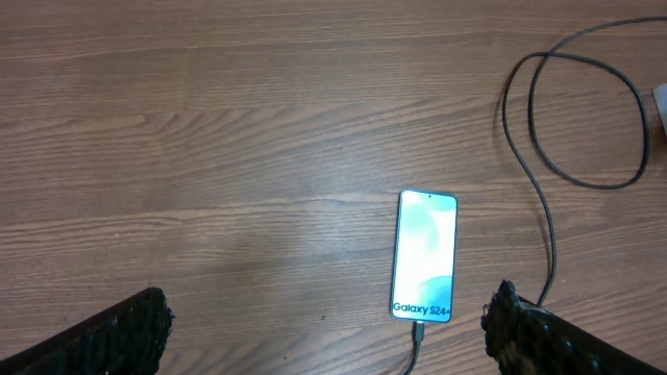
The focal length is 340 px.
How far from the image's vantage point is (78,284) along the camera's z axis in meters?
0.379

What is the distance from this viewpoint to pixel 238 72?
442 mm

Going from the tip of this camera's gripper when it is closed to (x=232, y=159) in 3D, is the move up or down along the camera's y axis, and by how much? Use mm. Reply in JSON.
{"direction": "up", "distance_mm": 69}

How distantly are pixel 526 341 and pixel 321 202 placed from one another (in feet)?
1.146

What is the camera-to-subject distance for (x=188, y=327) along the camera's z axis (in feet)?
1.259

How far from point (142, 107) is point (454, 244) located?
0.429 metres

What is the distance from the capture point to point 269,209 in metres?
0.416

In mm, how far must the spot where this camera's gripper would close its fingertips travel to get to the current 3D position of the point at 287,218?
327

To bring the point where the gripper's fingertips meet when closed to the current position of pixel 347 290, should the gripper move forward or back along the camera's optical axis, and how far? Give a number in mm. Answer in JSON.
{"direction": "forward", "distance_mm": 315}

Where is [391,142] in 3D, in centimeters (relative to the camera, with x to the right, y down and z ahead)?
(7.5, -6.1, 44.8)

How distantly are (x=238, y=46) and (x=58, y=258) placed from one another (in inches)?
13.13

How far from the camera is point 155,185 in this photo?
0.406 m

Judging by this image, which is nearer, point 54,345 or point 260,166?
point 54,345

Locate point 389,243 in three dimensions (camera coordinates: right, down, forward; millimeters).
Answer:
(69, 69, 425)

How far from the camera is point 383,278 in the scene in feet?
1.368

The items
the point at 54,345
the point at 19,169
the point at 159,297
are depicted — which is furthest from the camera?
the point at 19,169

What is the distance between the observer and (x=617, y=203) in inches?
18.50

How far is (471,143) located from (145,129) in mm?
423

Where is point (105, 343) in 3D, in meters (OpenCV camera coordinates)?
(-0.048, 0.033, 0.071)

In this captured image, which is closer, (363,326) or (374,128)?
(363,326)

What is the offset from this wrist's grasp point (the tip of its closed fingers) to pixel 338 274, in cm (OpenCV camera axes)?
(0.5, 7.1, 31.7)

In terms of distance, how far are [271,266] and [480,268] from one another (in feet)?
0.869

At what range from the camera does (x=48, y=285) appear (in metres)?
0.375

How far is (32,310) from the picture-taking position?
0.369 metres

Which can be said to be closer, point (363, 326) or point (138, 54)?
point (363, 326)

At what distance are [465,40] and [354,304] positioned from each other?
0.400 metres

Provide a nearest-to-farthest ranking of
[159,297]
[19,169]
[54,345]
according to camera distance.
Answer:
[54,345], [159,297], [19,169]
